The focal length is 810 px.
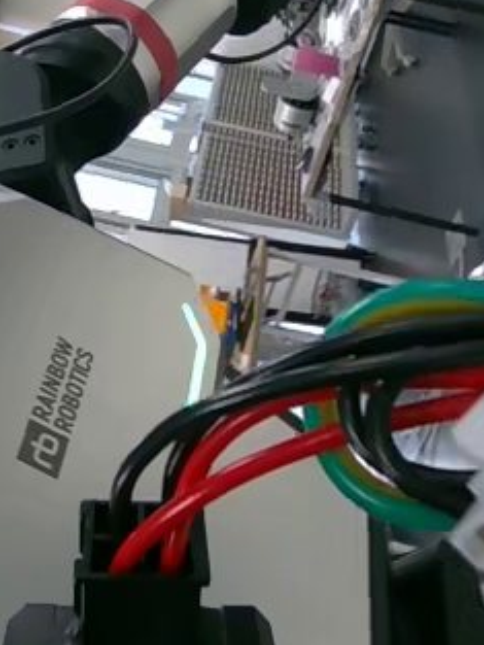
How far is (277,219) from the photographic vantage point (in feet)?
13.08

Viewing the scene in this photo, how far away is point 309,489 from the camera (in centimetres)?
36.9

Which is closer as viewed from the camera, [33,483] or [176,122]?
[33,483]

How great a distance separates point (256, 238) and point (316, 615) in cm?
356.0

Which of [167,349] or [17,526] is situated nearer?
[17,526]

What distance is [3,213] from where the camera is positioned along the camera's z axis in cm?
32.7

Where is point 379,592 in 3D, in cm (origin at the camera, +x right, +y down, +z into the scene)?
(5.8, 11.4, 36.7)

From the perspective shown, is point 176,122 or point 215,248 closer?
point 215,248

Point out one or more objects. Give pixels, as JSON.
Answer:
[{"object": "small black plug", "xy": [141, 588]}]

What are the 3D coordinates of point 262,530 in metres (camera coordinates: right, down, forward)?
(0.007, 0.083, 0.338)

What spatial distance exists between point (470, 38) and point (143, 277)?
333.0cm

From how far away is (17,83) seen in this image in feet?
1.45

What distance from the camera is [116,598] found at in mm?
92

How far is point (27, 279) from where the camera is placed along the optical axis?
31.7 centimetres

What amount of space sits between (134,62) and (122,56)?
0.48 inches

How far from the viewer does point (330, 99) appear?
2624mm

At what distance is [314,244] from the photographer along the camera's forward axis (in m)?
4.12

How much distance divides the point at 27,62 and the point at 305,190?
7.679 ft
